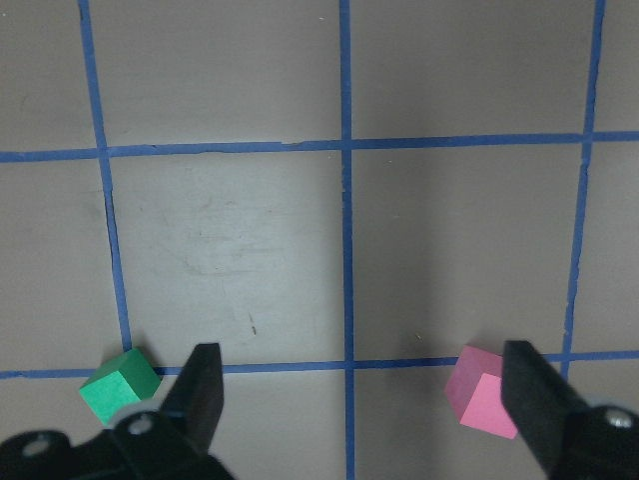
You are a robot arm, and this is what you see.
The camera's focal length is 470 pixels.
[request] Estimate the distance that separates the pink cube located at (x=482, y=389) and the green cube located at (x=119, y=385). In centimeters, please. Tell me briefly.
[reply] About 35.7 cm, straight-line.
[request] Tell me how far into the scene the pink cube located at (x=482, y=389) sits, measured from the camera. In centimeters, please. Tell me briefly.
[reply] Estimated at 45.5 cm.
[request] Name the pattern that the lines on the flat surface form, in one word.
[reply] Grid
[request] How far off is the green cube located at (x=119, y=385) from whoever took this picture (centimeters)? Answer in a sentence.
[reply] I'd estimate 46.1 cm.
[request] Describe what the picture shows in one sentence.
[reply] A green cube and a pink cube sit on a grey surface marked with blue lines, with black gripper fingers at the bottom edge.
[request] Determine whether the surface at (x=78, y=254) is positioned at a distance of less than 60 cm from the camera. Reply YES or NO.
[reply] YES.
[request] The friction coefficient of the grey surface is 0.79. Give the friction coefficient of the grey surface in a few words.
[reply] It is 0.79.
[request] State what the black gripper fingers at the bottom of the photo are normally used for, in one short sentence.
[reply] They are used to grasp and hold objects.
